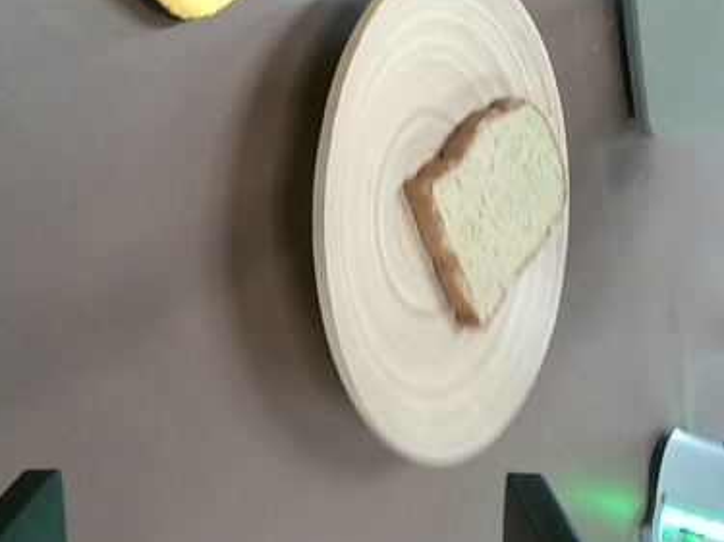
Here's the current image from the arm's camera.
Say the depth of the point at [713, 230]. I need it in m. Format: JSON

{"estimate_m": 1.19}

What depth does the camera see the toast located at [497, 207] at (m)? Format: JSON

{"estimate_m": 0.50}

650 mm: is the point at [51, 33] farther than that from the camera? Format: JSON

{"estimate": false}

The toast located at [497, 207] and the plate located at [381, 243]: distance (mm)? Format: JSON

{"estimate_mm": 106}

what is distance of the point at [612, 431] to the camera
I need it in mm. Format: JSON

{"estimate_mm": 834}

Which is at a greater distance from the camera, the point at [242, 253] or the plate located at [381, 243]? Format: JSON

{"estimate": "plate located at [381, 243]"}

